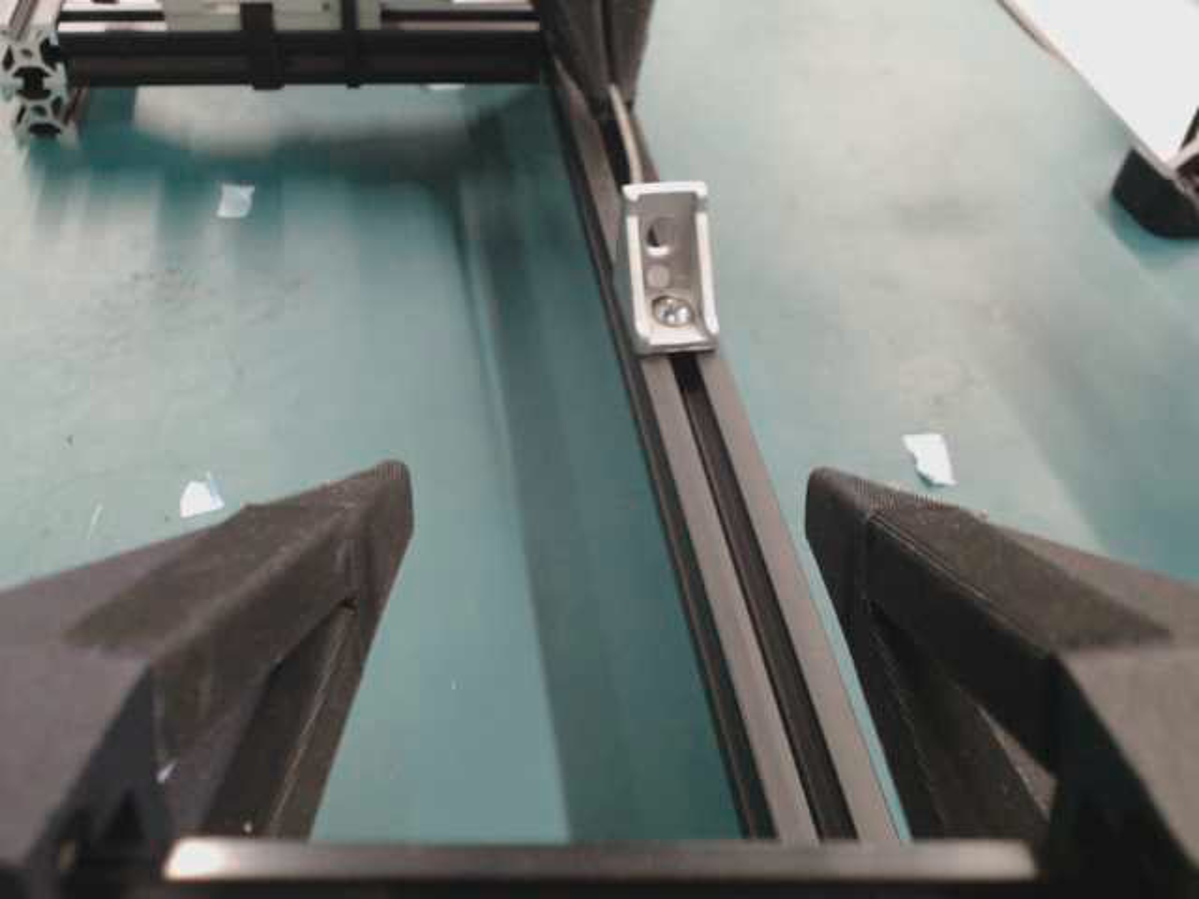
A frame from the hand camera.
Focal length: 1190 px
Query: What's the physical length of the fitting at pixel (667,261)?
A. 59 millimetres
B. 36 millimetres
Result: B
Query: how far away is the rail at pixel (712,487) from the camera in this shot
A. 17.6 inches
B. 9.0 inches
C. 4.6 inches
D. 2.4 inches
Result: B
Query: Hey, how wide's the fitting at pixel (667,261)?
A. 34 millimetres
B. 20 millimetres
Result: B
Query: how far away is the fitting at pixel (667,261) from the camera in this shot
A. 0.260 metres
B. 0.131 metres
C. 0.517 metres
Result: A
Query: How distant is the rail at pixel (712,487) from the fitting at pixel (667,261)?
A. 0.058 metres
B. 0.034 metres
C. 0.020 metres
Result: A
